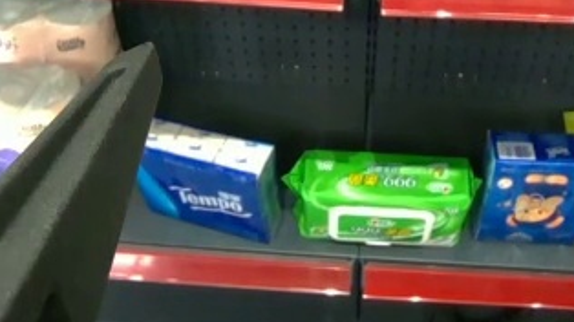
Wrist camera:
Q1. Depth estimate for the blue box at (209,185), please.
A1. 60.8 centimeters

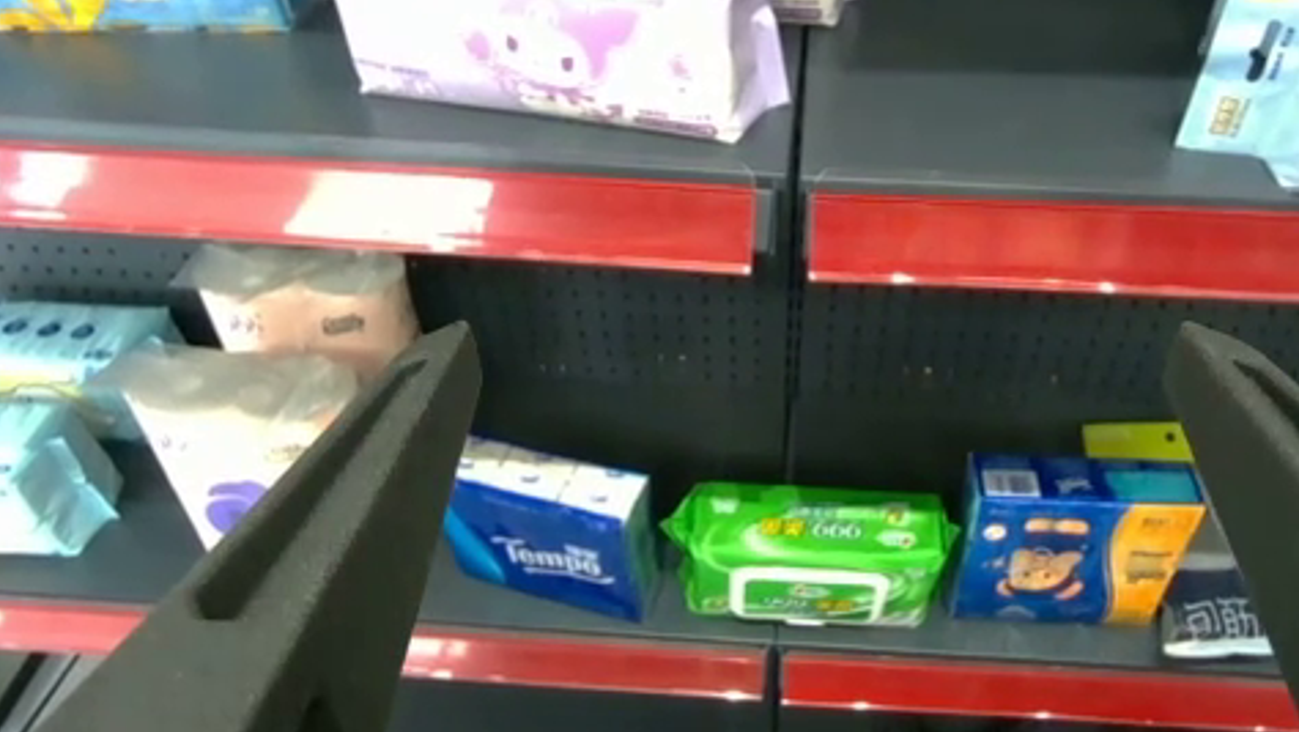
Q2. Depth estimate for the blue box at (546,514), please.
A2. 59.2 centimeters

